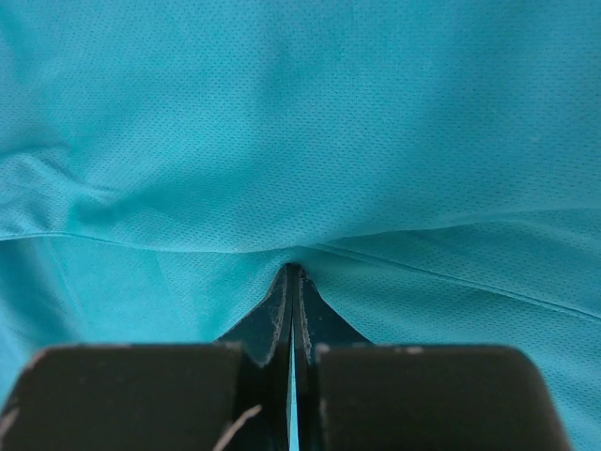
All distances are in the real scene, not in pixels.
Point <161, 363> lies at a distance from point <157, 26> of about 13.2 centimetres.
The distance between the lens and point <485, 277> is 12.7 centimetres.
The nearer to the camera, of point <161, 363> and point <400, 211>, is point <161, 363>.
